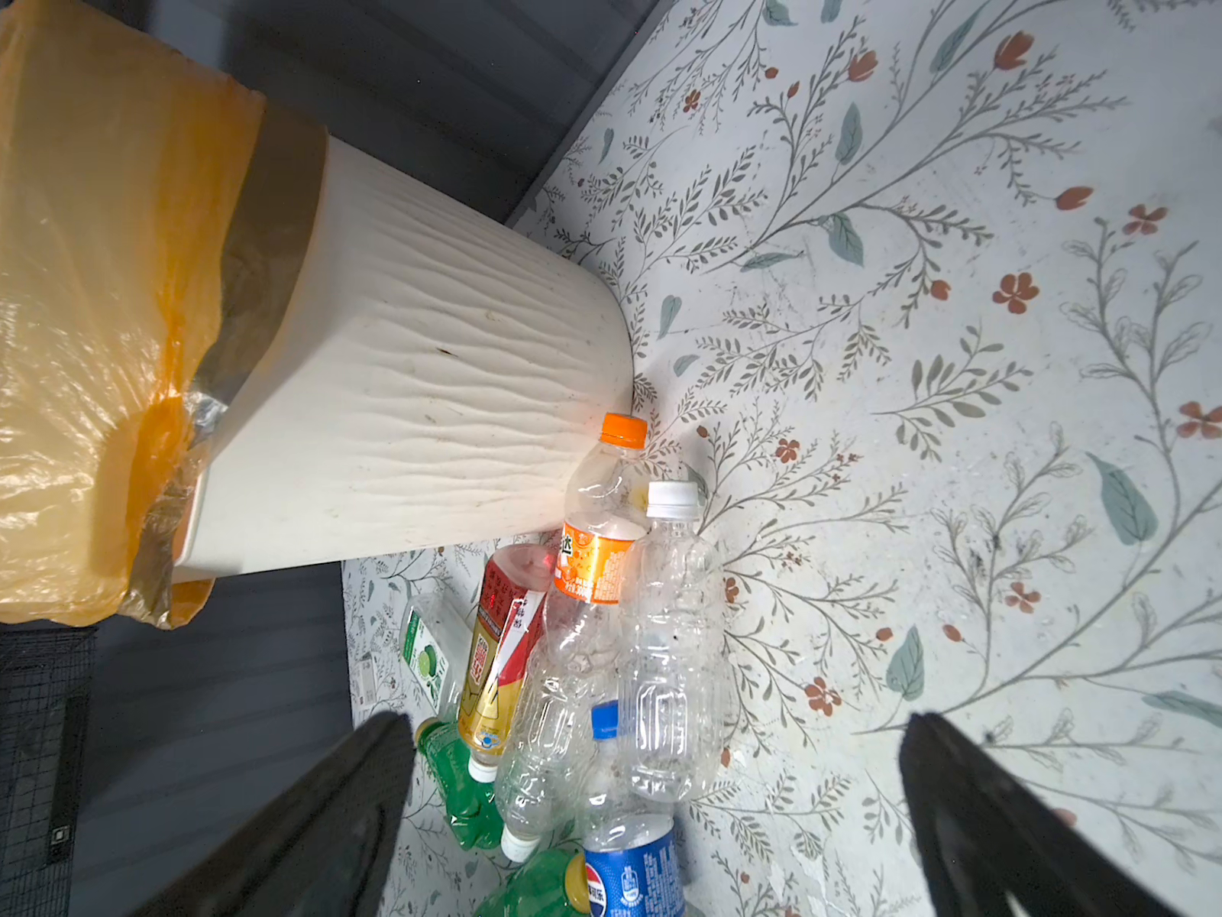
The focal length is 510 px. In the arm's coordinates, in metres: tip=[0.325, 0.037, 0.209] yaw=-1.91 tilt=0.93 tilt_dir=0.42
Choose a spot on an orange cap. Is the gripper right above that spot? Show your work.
Orange cap: pixel (625, 431)
Spot straight below the gripper: (943, 614)
Offset right in the image ≈ -0.169 m
Offset up in the image ≈ 0.097 m
Image right, in the arm's axes = (cos(yaw), sin(yaw)) = (cos(-1.91), sin(-1.91)) = (-0.333, -0.943)
Image up, in the arm's axes = (-sin(yaw), cos(yaw)) = (0.943, -0.333)
Move = offset right × image right + offset up × image up = -0.169 × (-0.333, -0.943) + 0.097 × (0.943, -0.333) = (0.148, 0.127) m
New position = tip + move = (0.325, 0.037) + (0.148, 0.127) = (0.473, 0.164) m
Distance to move = √(0.148² + 0.127²) = 0.195 m
Lined up (within 0.02 m)? 0.195 ≥ 0.02, so no
